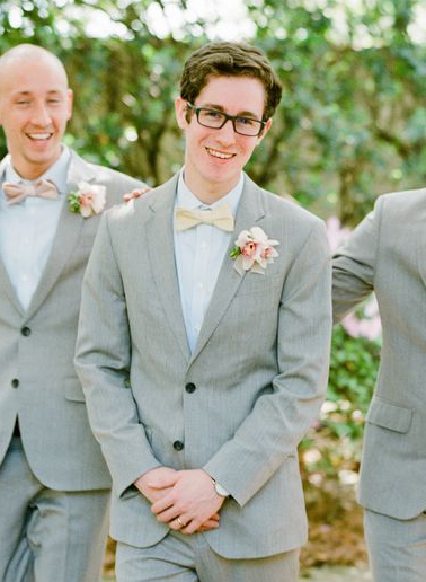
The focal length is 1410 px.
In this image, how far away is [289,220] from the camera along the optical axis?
12.7 feet

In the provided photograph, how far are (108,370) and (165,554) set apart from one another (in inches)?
21.4

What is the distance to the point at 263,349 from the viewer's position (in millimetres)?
3843

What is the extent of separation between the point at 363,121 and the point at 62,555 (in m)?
5.58

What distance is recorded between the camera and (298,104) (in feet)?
28.8

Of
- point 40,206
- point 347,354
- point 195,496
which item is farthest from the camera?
point 347,354

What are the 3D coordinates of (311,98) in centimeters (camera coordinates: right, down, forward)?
(60, -117, 878)

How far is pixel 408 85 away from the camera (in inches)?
368

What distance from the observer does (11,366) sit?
13.9 feet

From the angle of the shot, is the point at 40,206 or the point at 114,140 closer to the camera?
the point at 40,206

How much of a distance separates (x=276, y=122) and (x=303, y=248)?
5.04 m

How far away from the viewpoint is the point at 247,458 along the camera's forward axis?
12.2 ft

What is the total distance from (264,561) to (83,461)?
69 cm

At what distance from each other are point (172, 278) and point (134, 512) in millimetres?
640

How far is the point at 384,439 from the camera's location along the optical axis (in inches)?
161

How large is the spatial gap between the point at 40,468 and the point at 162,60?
15.8 ft

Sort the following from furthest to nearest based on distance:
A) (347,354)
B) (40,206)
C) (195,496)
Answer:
(347,354) > (40,206) > (195,496)

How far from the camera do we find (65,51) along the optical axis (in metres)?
8.75

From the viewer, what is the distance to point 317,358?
3.83 meters

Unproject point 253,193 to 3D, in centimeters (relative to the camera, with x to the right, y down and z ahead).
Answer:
(11, -27, 395)

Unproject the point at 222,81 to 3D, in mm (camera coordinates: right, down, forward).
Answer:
(25, -553, 3802)

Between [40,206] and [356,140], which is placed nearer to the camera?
[40,206]
